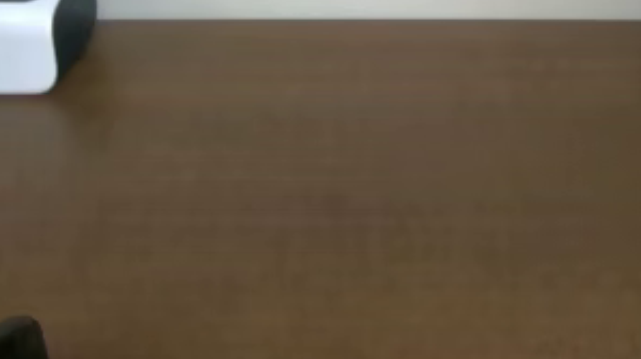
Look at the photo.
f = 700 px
- Would pixel 11,151 be farther from the viewpoint than pixel 239,347?
- yes
- Depth estimate for pixel 418,29, please. Round it. Tell me briefly.
- Roughly 24 inches.
- I'm wondering how far pixel 241,241 is from pixel 115,56. Round it. Answer in a sentence.
- It comes to 10 inches.
- How far does pixel 321,185 lie from the point of view of this shot? Round it. Tell me briefly.
- Roughly 16 inches.
- whether pixel 340,304 is farther from the viewer than pixel 115,56
- no
- Please give distance of pixel 239,347 from pixel 321,185. Round it. Tell me briefly.
- Straight line: 5 inches.
